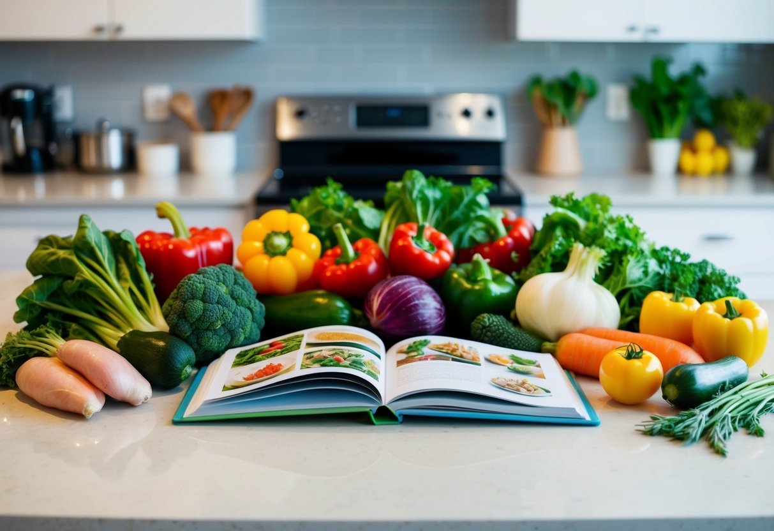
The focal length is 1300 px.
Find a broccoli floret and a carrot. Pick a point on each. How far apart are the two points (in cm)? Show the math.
Broccoli floret: pixel (214, 311), depth ≈ 145.7 cm
Carrot: pixel (650, 344), depth ≈ 147.0 cm
Difference across the image ≈ 49.3 cm
Depth difference = 147.0 - 145.7 = 1.3 cm
Distance = sqrt(difference across the image^2 + depth difference^2) = sqrt(49.3^2 + 1.3^2) = 49.3 cm
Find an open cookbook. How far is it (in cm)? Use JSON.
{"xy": [384, 381], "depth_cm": 139.1}
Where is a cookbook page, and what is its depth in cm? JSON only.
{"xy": [476, 371], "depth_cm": 140.1}
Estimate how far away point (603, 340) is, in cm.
147.1
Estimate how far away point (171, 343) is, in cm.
142.6
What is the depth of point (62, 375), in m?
1.37
